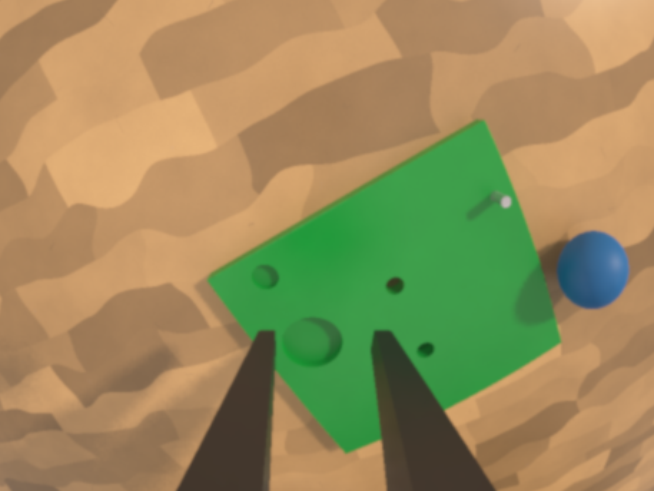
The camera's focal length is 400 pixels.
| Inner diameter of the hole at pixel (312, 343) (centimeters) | 3.0 |
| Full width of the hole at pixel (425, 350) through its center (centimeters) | 1.0 |
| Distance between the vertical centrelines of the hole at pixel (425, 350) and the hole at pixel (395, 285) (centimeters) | 4.2 |
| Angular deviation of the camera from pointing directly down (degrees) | 20 |
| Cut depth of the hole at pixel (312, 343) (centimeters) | 0.6 |
